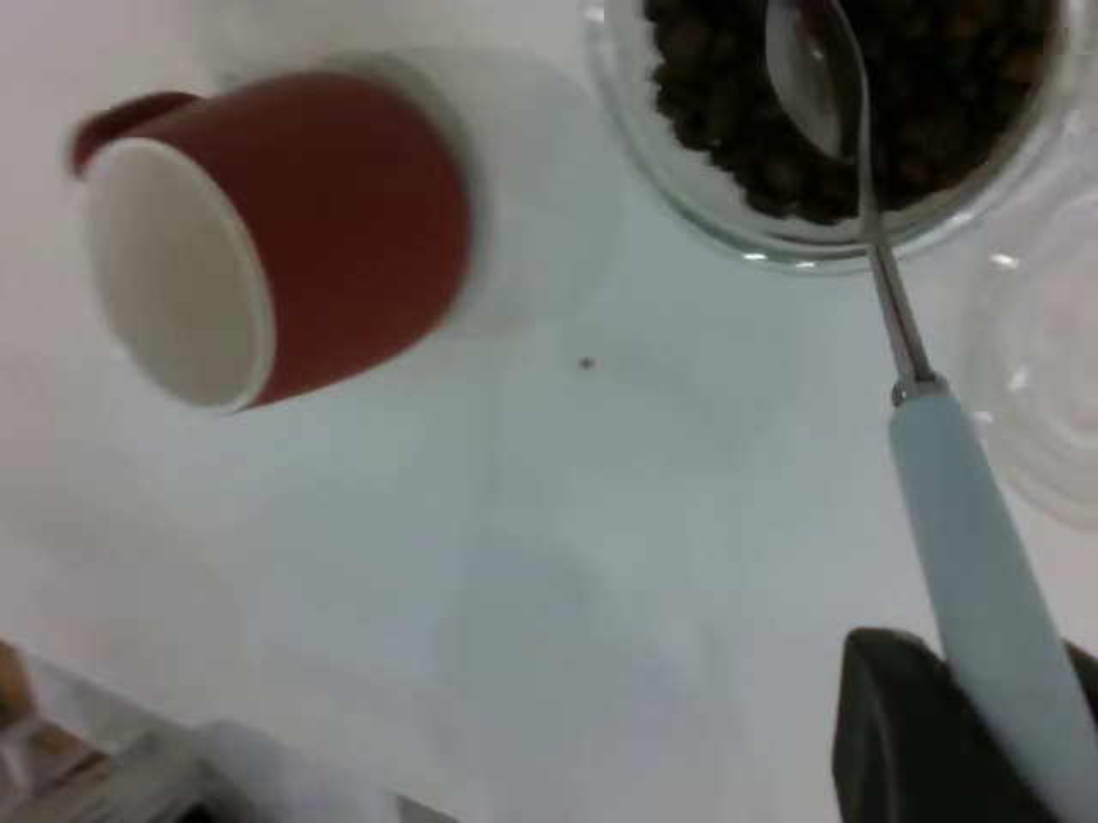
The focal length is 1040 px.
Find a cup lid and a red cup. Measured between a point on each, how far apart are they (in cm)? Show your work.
Cup lid: pixel (1047, 378), depth ≈ 25.5 cm
Red cup: pixel (290, 232), depth ≈ 27.2 cm
Gap across the image ≈ 19.1 cm
Depth gap = 27.2 - 25.5 = 1.7 cm
Total distance = sqrt(gap across the image^2 + depth gap^2) = sqrt(19.1^2 + 1.7^2) = 19.2 cm
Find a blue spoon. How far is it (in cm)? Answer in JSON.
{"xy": [959, 496], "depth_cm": 11.5}
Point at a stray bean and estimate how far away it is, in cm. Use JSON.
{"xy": [587, 360], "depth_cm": 33.1}
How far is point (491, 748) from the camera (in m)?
0.447
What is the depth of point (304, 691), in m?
0.513
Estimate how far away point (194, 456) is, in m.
0.481
